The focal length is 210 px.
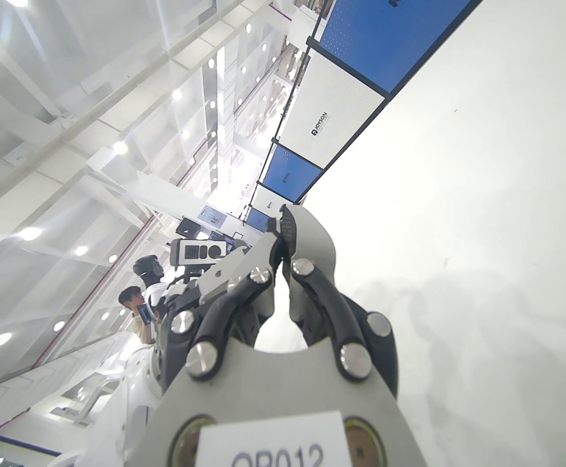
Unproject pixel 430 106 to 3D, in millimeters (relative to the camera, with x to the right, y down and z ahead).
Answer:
(190, -153, 263)

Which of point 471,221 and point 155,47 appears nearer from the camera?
point 471,221

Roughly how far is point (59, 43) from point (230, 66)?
12.839 ft

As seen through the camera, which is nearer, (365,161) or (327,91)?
(365,161)

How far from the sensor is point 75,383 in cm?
528.0

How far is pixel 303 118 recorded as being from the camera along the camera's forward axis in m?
2.51

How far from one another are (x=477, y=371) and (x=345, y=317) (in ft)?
0.28

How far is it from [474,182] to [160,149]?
22.970ft

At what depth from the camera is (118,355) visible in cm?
575.6

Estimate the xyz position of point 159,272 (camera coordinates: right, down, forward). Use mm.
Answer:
(-1058, 415, 1652)

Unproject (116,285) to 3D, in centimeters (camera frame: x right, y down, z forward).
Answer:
(-521.6, 191.2, 600.5)

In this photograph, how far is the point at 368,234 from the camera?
0.25m

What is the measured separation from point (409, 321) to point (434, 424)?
0.06 metres

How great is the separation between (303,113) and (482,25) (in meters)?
2.48

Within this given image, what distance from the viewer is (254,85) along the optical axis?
278.88 inches

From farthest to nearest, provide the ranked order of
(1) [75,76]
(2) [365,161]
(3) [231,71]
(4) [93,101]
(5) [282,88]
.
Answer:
(5) [282,88]
(3) [231,71]
(4) [93,101]
(1) [75,76]
(2) [365,161]

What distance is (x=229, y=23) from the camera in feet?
18.17

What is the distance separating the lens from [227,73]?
20.029 feet

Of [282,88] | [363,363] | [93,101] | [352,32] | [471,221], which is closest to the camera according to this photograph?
[363,363]

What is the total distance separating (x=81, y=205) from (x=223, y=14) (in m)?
6.34

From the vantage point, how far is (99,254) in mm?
5777

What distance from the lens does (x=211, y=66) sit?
19.241 ft
